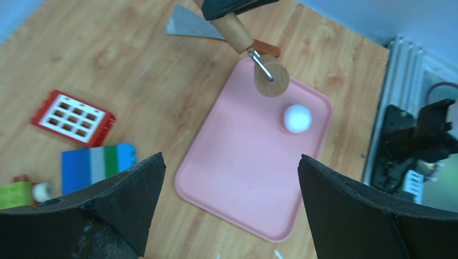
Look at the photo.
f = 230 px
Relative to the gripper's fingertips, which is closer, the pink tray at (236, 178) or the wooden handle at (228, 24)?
wooden handle
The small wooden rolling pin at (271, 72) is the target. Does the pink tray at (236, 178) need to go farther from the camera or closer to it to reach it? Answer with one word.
closer
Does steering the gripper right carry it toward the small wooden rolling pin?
Yep
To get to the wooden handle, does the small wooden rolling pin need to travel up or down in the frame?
up
